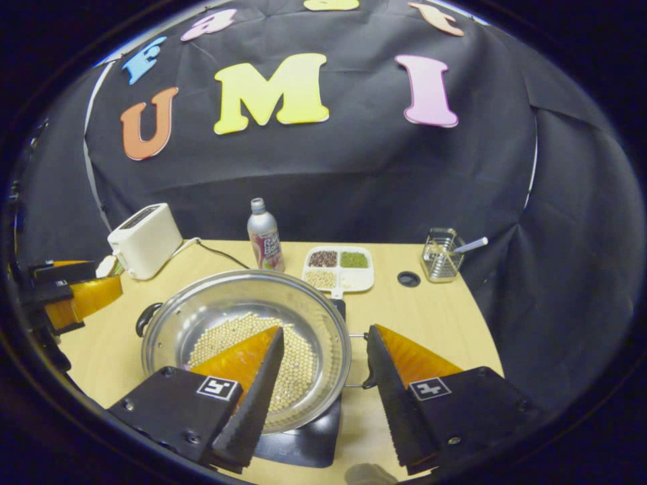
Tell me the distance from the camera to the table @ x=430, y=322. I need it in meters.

0.326 m

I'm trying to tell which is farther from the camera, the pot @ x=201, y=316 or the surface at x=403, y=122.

the surface at x=403, y=122

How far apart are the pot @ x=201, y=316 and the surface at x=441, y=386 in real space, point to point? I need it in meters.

0.304 m

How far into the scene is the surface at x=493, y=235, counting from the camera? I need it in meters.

0.560 m

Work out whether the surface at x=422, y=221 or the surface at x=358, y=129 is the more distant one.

the surface at x=422, y=221

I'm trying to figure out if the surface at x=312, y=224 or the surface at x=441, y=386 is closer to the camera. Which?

the surface at x=441, y=386

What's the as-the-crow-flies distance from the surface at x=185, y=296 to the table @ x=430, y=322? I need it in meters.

0.394 m

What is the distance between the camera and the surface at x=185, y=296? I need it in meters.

0.245 m

